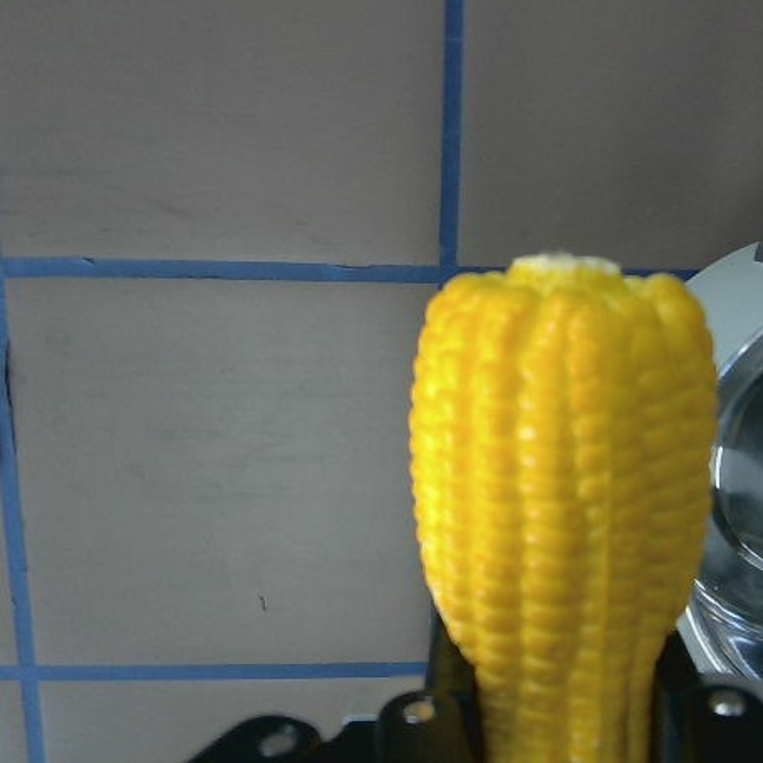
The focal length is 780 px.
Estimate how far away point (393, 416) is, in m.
0.44
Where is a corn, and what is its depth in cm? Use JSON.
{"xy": [562, 423], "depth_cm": 11.2}
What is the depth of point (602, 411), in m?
0.11
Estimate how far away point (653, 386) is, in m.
0.12
